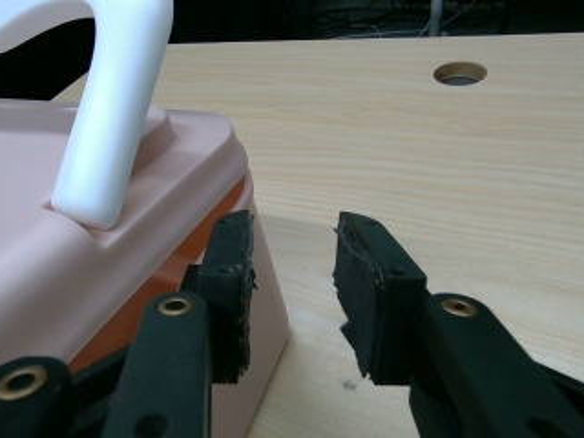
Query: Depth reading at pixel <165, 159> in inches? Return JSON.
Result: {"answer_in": 5.7}
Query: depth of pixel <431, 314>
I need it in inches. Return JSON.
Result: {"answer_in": 2.8}
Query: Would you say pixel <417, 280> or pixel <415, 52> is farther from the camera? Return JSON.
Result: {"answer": "pixel <415, 52>"}
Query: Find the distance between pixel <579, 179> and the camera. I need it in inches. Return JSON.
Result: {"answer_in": 11.7}
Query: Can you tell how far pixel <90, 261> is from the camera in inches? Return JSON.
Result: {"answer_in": 4.3}
